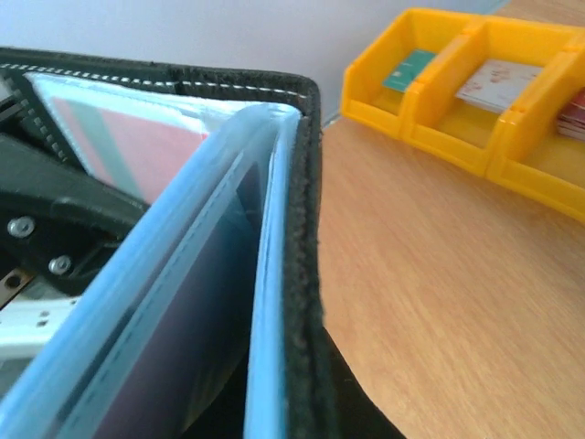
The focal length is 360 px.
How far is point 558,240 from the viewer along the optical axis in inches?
14.01

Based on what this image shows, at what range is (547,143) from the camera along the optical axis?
40.5 cm

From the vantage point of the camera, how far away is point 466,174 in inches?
17.21

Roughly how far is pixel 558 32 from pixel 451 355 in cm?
36.5

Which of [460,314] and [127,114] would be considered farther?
[460,314]

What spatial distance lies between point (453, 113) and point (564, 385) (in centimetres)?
33.5

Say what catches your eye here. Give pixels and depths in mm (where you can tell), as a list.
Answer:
- dark card (183, 347)
- pinkish-red card (137, 146): 88 mm

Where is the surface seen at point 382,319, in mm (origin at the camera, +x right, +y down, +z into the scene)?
(102, 113, 395)

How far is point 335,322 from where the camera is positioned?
41.7 centimetres

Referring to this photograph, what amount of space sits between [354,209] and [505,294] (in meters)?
0.202

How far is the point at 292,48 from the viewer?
55.7 cm

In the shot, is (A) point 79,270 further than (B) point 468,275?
No

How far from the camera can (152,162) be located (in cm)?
9.1

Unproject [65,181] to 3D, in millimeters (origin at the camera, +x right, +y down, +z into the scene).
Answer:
(-66, -10, 105)

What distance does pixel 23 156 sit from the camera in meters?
0.108

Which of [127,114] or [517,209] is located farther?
[517,209]

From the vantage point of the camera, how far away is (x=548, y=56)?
413 mm

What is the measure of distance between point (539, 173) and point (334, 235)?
23.7cm
